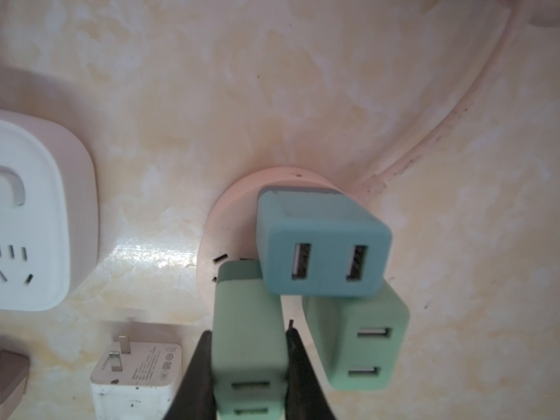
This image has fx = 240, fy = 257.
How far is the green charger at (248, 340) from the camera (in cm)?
7.8
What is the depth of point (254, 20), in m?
0.117
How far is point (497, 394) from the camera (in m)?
0.211
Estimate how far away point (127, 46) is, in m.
0.118
